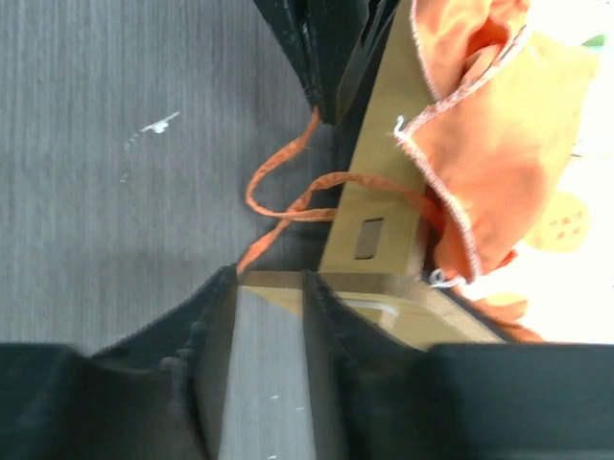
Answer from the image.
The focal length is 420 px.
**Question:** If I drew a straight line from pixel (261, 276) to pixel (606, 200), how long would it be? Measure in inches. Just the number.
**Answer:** 7.0

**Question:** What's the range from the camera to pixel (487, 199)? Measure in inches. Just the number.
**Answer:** 5.1

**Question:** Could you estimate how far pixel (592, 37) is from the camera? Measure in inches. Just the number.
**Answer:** 9.6

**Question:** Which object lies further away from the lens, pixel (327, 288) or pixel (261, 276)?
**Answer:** pixel (261, 276)

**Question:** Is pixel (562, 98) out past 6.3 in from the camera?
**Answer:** no

